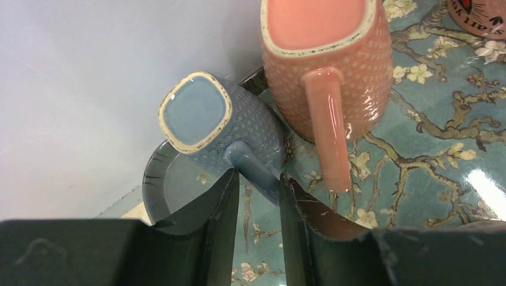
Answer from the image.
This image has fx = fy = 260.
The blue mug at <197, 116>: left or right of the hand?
left
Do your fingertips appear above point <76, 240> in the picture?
yes
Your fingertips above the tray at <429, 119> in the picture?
no
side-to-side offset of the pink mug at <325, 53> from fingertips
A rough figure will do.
right: 3 centimetres
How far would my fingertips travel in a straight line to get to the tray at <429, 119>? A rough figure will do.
13 centimetres
